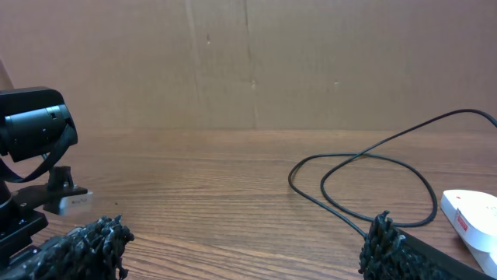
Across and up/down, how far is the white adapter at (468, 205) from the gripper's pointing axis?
Shift 10.3 in right and 4.8 in down.
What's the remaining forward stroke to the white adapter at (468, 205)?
It's 6.5 in.
